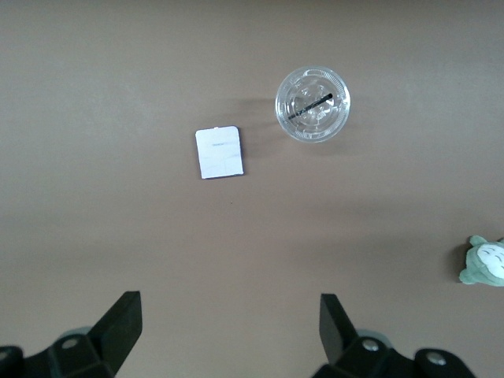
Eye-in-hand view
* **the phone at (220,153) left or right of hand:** Left
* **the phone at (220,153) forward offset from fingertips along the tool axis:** 384mm
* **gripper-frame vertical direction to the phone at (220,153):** Up
